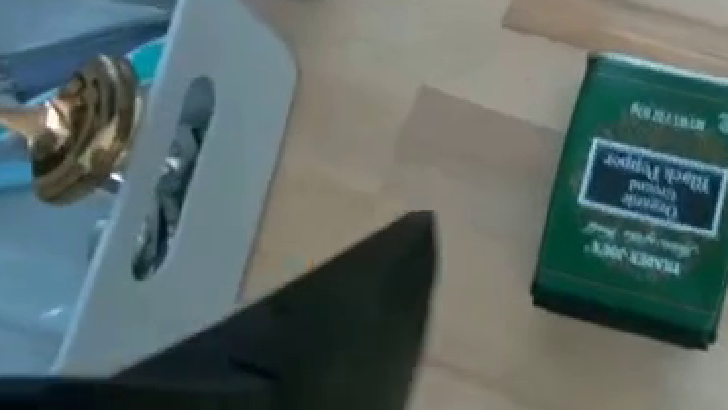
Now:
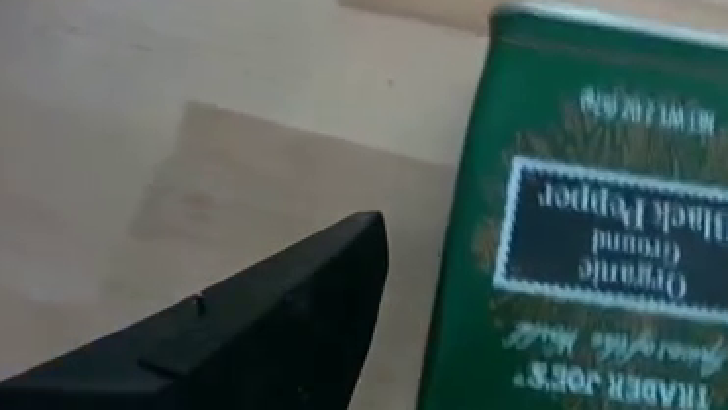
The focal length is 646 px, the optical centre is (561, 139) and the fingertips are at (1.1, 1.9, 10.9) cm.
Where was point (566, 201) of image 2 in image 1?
[618, 163]
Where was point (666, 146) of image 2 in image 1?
[675, 137]
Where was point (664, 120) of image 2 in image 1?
[676, 123]
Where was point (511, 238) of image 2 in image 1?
[588, 179]
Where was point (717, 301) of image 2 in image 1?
[692, 221]
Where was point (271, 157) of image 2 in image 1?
[464, 120]
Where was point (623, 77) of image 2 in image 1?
[656, 97]
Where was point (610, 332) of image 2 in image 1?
[633, 231]
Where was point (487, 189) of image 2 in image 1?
[578, 153]
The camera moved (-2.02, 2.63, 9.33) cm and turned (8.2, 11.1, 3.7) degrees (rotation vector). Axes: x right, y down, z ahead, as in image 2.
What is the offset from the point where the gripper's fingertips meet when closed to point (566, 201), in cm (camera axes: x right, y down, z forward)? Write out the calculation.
In image 1: (618, 163)
Lens distortion: small
Without the rotation = (618, 163) rotated by (-8.2, -11.1, -3.7) degrees = (497, 257)
Parallax in x = 497 - 566 = -69 px
Pixels from centre = 497 - 561 = -64 px
Depth = (focal length * move right - pixels from centre * move ahead) / parallax = (646 * (-2.02) - (-64) * 9.33) / (-69) = (-1304.92 - (-597.12)) / (-69) = -707.8 / (-69) = 10.3 cm
Right of the camera = (x - centre x) * depth / focal length = (566 - 561) * 10.3 / 646 = 0.1 cm
Down from the camera = (y - centre y) * depth / focal length = (201 - 139) * 10.3 / 646 = 1.0 cm
From the fingertips = (right, down, depth) - fingertips = (0.1, 1.0, 10.3) - (1.1, 1.9, 10.9) = (-1.0, -0.9, -0.6) cm
Between the fingers? maybe
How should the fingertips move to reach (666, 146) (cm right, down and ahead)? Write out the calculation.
In image 1: (675, 137)
Lens distortion: small
Without the rotation = (675, 137) rotated by (-8.2, -11.1, -3.7) degrees = (552, 226)
Parallax in x = 552 - 666 = -114 px
Pixels from centre = 552 - 561 = -9 px
Depth = (focal length * move right - pixels from centre * move ahead) / parallax = (646 * (-2.02) - (-9) * 9.33) / (-114) = (-1304.92 - (-83.97)) / (-114) = -1220.95 / (-114) = 10.7 cm
Right of the camera = (x - centre x) * depth / focal length = (666 - 561) * 10.7 / 646 = 1.7 cm
Down from the camera = (y - centre y) * depth / focal length = (146 - 139) * 10.7 / 646 = 0.1 cm
From the fingertips = (right, down, depth) - fingertips = (1.7, 0.1, 10.7) - (1.1, 1.9, 10.9) = (0.6, -1.8, -0.2) cm
Between the fingers? maybe
